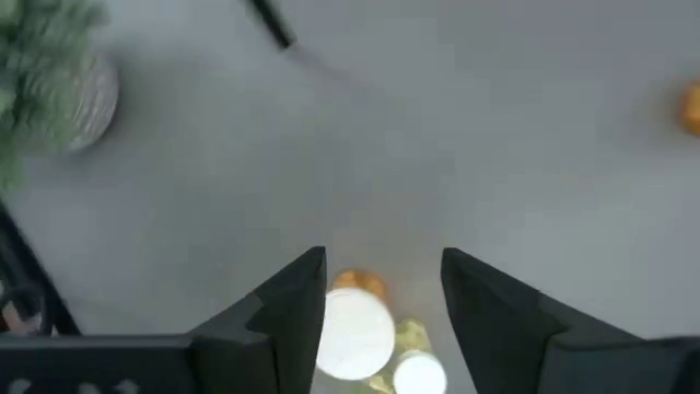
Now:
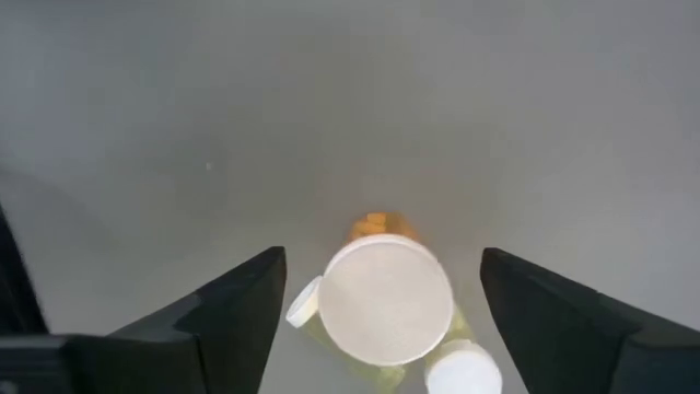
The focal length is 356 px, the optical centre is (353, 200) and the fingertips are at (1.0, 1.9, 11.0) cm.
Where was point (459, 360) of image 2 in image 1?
[413, 363]
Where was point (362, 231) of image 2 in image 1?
[337, 286]
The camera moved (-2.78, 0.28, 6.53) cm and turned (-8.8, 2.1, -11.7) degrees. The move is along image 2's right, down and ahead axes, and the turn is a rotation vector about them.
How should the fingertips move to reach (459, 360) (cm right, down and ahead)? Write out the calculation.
Same point in image 1: (413, 363)
Lens distortion: small
With the camera's turn undone = (413, 363) rotated by (8.8, -2.1, 11.7) degrees = (370, 307)
Parallax in x = 370 - 459 = -89 px
Pixels from centre = 370 - 353 = 17 px
Depth = (focal length · move right - pixels from centre · move ahead) / parallax = (356 · (-2.78) - 17 · 6.53) / (-89) = (-989.68 - 111.01) / (-89) = -1100.69 / (-89) = 12.4 cm
Right of the camera = (x - centre x) · depth / focal length = (459 - 353) · 12.4 / 356 = 3.7 cm
Down from the camera = (y - centre y) · depth / focal length = (360 - 200) · 12.4 / 356 = 5.6 cm
Offset = (right, down, depth) - fingertips = (3.7, 5.6, 12.4) - (1.0, 1.9, 11.0) = (2.7, 3.7, 1.4) cm
Between the fingers? no
